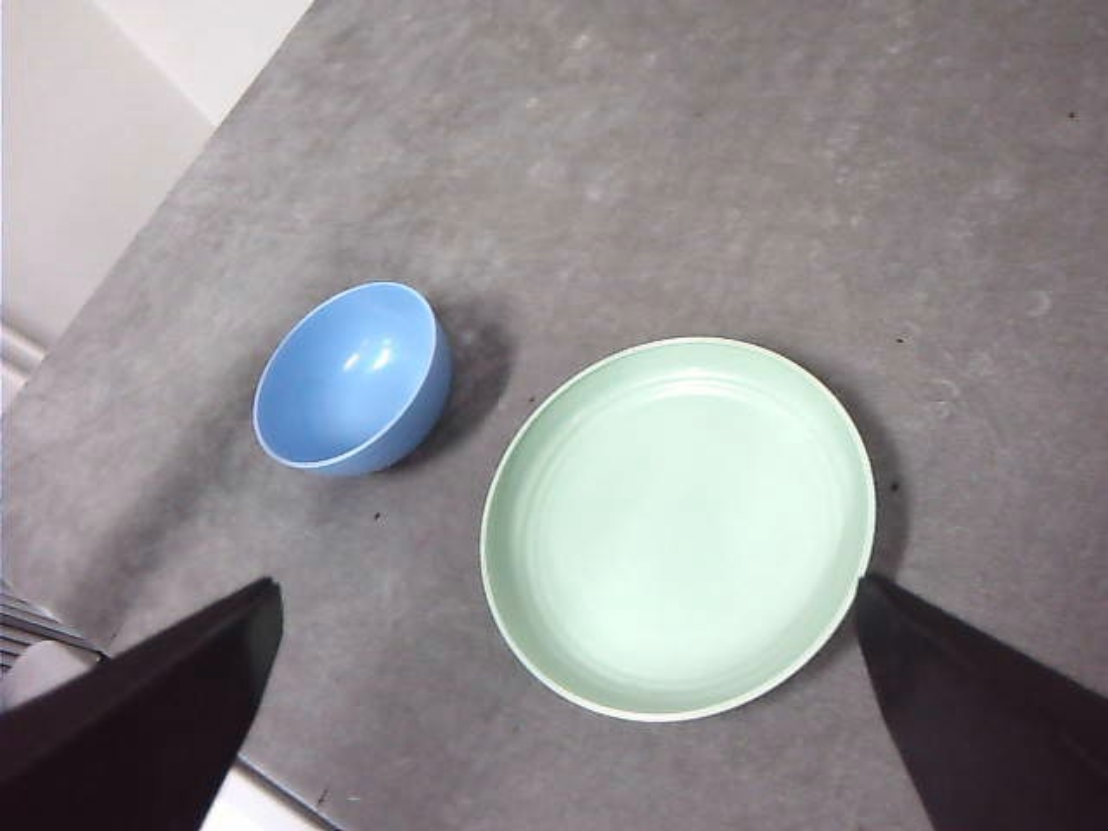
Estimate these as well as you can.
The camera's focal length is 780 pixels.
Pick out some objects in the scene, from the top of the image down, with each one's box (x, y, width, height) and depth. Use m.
1. blue bowl: [253, 282, 199, 194]; 0.539 m
2. light green plate: [481, 338, 393, 382]; 0.397 m

